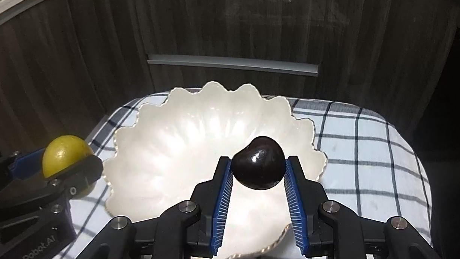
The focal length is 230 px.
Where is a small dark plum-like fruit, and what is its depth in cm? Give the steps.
Pixel: (258, 166)
Opposite edges: (240, 182), (281, 148)
Apparent span = √((281 − 240)² + (182 − 148)²) = 53 px
Real span ≈ 2.8 cm
Distance from the camera = focal length × real span ÷ apparent span = 230 × 2.8 ÷ 53 = 12.2 cm
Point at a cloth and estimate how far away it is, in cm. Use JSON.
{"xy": [375, 173], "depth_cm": 30.7}
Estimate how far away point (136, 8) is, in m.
0.639
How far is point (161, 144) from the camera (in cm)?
33.9
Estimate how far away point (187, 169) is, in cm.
31.9
